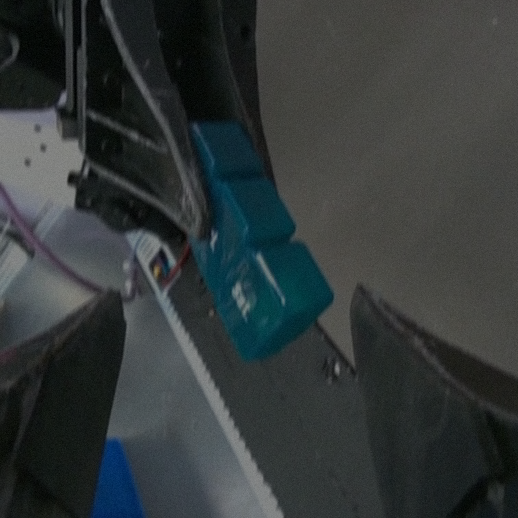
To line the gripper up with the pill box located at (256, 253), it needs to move 5 millimeters to the right.
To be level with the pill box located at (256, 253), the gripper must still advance 26 millimeters.
